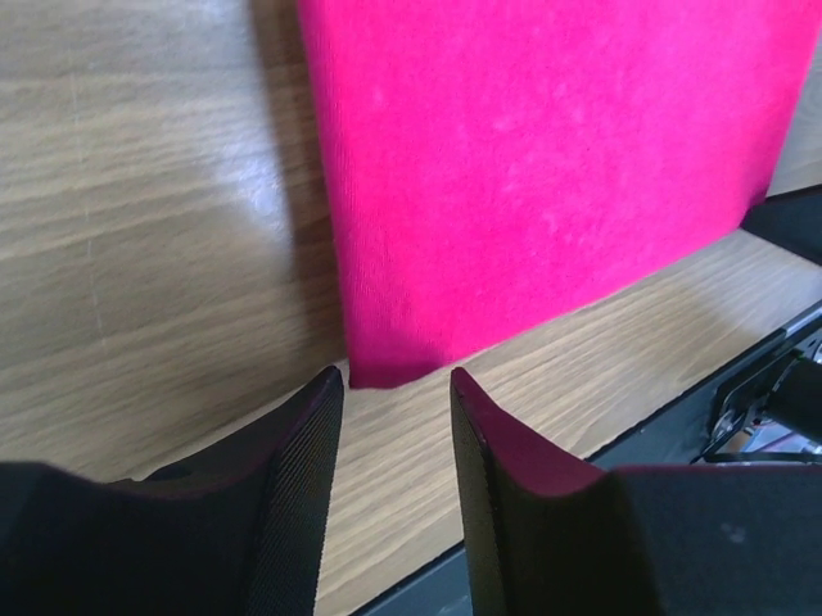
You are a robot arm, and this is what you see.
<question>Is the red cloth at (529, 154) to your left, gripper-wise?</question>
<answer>no</answer>
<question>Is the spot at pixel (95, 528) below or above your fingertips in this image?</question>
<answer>below</answer>
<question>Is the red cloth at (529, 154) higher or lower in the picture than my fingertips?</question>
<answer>higher</answer>
